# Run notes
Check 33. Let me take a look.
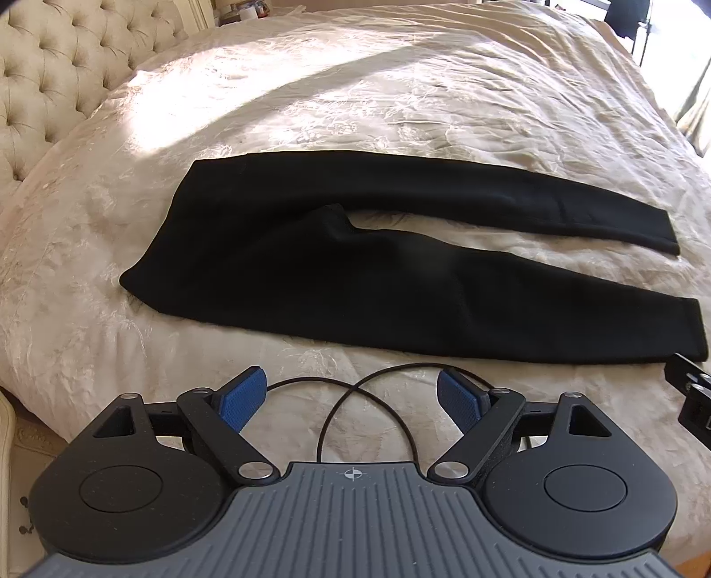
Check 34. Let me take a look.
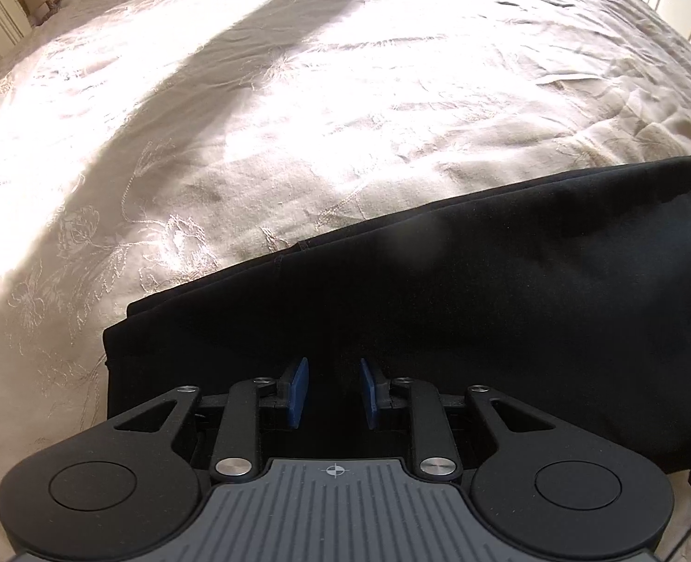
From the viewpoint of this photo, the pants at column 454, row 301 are 6 inches away.
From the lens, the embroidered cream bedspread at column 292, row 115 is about 9 inches away.
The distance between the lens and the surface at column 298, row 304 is 6 inches.
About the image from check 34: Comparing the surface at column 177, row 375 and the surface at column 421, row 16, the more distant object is the surface at column 421, row 16.
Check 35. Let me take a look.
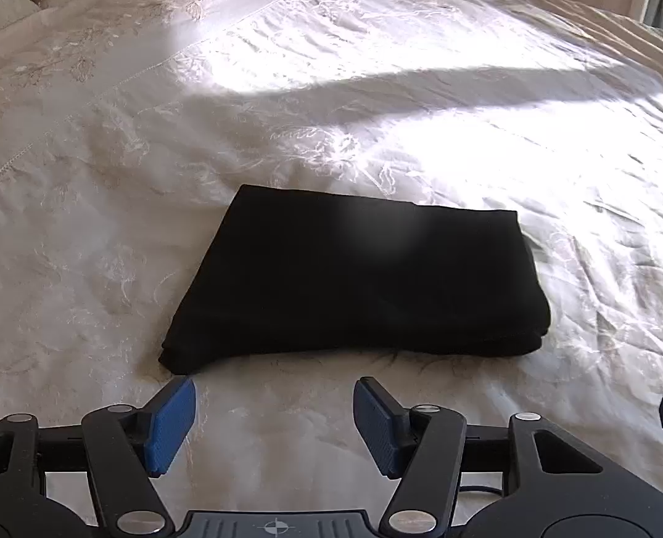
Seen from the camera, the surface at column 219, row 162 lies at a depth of 20 inches.
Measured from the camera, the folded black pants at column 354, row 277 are 16 inches away.
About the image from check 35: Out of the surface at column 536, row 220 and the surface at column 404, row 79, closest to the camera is the surface at column 536, row 220.
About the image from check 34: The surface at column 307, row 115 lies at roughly 9 inches from the camera.
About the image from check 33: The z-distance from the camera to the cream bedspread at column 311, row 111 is 22 inches.
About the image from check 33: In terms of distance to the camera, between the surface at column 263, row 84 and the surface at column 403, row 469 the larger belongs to the surface at column 263, row 84.
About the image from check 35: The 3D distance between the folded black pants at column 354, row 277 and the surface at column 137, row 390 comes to 8 inches.
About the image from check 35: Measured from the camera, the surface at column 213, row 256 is 16 inches away.
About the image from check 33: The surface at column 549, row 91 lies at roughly 22 inches from the camera.
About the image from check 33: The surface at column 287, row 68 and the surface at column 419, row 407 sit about 34 inches from each other.
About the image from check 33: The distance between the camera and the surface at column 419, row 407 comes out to 11 inches.
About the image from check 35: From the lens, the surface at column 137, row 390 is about 13 inches away.
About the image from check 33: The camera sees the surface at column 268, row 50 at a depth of 33 inches.
